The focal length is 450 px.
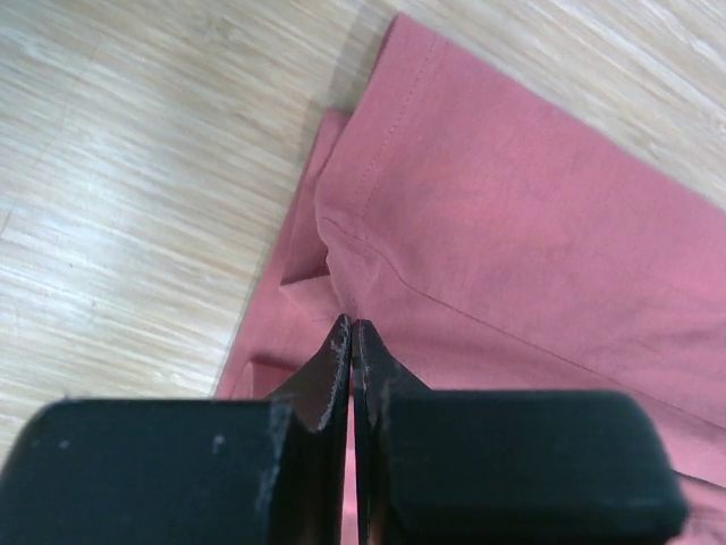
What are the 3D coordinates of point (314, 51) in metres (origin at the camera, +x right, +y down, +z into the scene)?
(-0.019, -0.086, 0.170)

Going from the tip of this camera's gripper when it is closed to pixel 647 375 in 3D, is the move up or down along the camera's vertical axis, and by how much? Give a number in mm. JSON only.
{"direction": "down", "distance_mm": 36}

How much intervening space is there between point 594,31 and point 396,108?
0.092m

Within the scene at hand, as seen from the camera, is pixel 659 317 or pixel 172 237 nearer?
pixel 172 237

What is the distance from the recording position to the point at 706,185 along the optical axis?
0.215 metres

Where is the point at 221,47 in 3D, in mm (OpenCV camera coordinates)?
(-53, -85, 165)

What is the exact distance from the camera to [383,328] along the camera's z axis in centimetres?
20.4

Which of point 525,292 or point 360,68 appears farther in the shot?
point 525,292

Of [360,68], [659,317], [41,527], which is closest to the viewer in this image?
[41,527]

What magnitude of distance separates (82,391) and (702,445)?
33.4 centimetres

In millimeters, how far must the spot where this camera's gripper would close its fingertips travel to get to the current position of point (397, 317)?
58

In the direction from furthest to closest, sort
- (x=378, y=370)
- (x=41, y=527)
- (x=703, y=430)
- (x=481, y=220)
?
1. (x=703, y=430)
2. (x=481, y=220)
3. (x=378, y=370)
4. (x=41, y=527)

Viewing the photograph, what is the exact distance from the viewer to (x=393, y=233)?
7.52 inches

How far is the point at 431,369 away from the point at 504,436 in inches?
7.30

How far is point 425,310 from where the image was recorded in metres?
0.206

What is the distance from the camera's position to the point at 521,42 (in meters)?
0.181

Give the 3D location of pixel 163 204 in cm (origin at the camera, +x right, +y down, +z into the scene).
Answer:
(-8.0, -2.8, 17.7)

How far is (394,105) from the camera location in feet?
0.577

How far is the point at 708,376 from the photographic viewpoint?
24.7cm

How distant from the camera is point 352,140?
0.177 m

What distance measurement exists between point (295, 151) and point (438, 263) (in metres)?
0.078

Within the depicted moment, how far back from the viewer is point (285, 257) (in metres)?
0.189

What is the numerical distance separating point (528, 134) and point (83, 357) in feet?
0.698

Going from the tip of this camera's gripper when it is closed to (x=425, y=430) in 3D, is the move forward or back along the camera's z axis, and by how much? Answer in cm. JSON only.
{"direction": "back", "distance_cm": 11.6}

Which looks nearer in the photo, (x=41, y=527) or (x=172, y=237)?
(x=41, y=527)

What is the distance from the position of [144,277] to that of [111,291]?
1.5 centimetres

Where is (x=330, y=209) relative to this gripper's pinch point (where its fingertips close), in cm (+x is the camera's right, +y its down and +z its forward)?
(-1.0, -4.5, 3.3)
